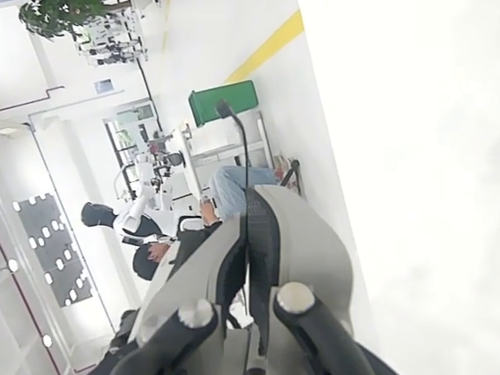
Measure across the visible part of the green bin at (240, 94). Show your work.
Physical size ≈ 47.6 cm
Edge pixels: (191, 110), (255, 93)
Size in the image = √((255 - 191)² + (110 - 93)²) = 66 px
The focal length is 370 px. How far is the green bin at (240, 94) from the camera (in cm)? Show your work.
Distance = focal length × physical size / size in the image = 370 × 47.6 / 66 = 266.8 cm
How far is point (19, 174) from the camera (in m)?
6.95
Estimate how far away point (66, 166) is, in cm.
699.1
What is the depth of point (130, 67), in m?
6.91
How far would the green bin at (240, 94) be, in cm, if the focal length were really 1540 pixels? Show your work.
Distance = focal length × physical size / size in the image = 1540 × 47.6 / 66 = 1110.7 cm
